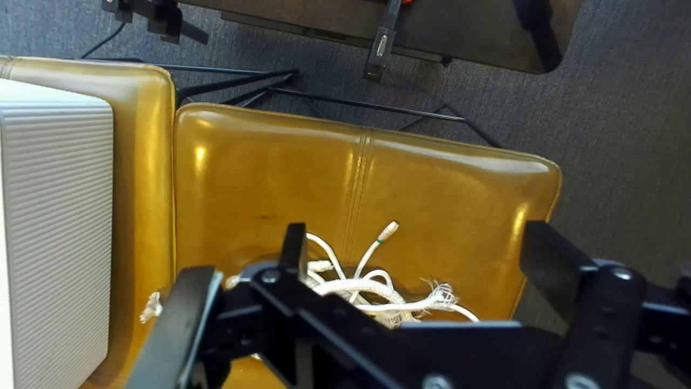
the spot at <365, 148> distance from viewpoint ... 19.1 in.
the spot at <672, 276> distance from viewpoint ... 50.3 in.
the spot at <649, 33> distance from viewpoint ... 44.1 in.
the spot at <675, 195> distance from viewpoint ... 47.9 in.
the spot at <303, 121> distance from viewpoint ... 19.2 in.
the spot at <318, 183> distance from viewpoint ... 19.3 in.
